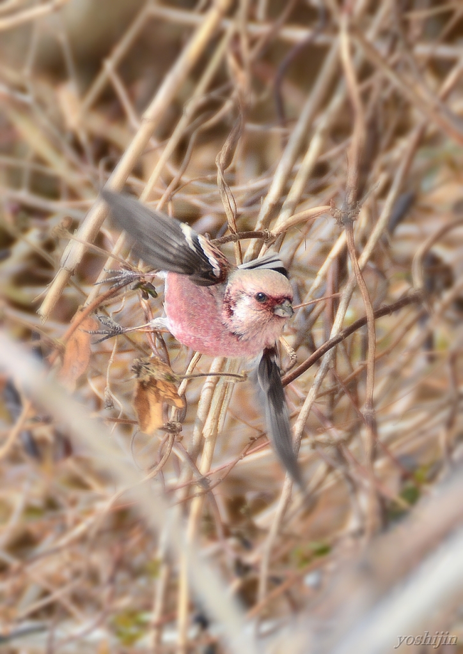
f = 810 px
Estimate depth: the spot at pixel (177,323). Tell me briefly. Approximately 329 mm.
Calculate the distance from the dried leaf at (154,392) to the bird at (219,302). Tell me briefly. They're about 46 mm apart.
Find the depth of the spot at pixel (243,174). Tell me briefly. Roughly 374 mm from the viewpoint.
